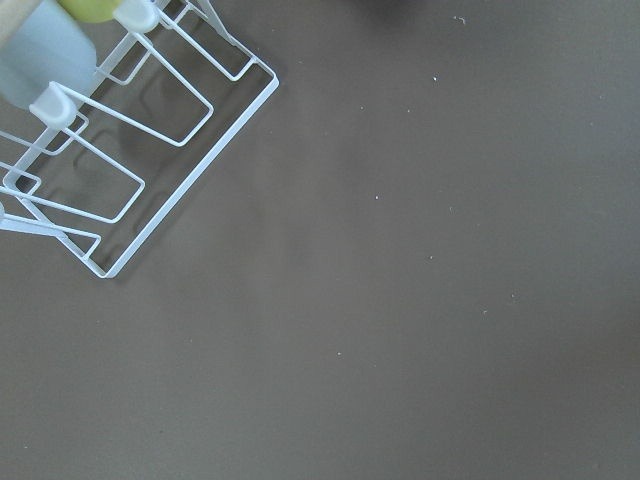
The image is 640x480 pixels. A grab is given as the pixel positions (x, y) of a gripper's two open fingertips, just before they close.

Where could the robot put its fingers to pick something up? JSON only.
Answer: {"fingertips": [[54, 158], [107, 79]]}

